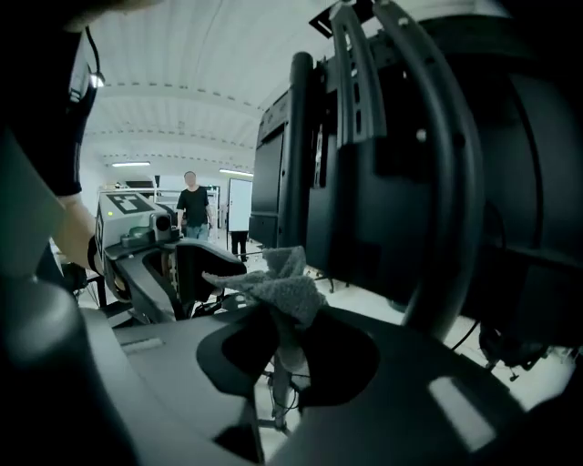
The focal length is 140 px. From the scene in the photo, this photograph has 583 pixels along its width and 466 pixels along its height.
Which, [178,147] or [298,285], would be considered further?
[178,147]

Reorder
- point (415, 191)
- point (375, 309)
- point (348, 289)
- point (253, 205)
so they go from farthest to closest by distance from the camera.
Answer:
point (348, 289)
point (375, 309)
point (253, 205)
point (415, 191)

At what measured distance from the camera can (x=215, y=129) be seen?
2289mm

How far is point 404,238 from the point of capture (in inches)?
6.66

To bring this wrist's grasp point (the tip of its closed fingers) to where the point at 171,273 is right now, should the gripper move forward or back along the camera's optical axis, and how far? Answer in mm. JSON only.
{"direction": "forward", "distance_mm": 29}

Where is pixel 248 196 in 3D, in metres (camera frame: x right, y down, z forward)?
(-0.767, -0.629, 2.308)

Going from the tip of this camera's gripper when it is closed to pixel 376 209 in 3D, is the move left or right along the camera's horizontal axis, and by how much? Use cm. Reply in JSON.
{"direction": "right", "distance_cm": 14.3}

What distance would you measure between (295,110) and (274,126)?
187 millimetres

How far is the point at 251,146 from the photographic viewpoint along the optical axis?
3.154 metres

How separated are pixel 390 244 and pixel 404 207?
2.30 inches

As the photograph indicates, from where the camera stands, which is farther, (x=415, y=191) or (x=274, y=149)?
(x=274, y=149)

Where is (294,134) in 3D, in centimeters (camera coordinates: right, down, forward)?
(0.4, -16.0, 19.8)

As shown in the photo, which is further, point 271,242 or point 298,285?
point 271,242

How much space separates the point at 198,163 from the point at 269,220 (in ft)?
16.057

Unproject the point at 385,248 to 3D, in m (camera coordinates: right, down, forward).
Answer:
(0.146, 0.025, 0.190)

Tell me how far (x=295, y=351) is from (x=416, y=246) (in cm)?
20.1

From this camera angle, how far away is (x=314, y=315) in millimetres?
87

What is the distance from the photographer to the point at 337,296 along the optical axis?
1948mm

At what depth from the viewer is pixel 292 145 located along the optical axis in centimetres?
20.0

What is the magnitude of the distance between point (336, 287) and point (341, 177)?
2.340 metres

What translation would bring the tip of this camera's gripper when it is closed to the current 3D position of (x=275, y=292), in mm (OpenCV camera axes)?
(-4, -13, -20)

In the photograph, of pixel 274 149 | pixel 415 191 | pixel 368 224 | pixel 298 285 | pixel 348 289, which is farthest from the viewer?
pixel 348 289

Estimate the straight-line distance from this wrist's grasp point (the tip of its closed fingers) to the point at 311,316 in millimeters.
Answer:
29

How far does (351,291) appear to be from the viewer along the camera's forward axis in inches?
80.61

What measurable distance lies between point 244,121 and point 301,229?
9.739 ft

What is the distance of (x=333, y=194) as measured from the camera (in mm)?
259

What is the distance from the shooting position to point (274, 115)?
33.9cm
